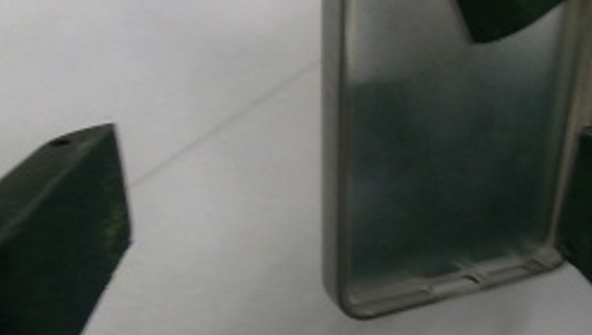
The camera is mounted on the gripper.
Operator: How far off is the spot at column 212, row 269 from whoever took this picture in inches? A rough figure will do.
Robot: I'd estimate 7 inches.
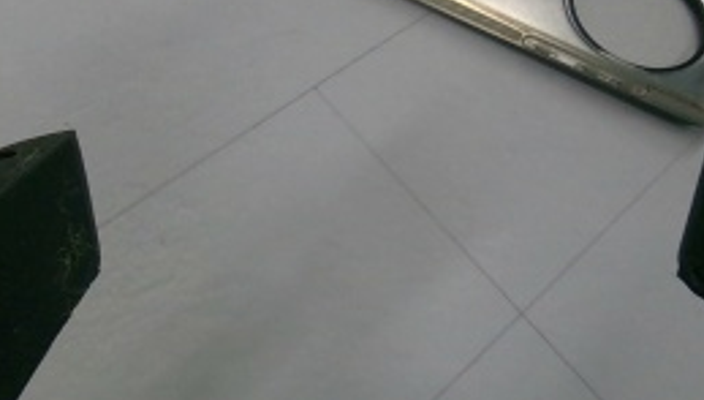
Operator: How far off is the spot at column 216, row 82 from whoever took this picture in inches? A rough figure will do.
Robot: I'd estimate 7 inches.
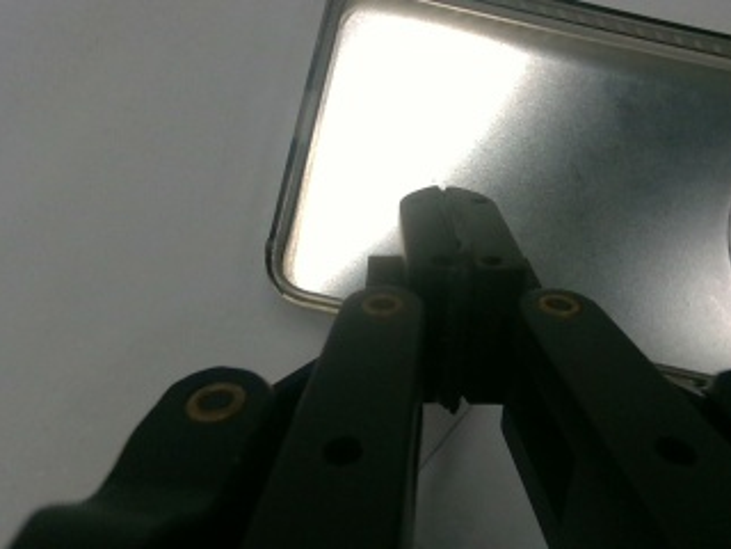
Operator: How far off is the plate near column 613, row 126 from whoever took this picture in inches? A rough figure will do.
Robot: I'd estimate 5 inches.
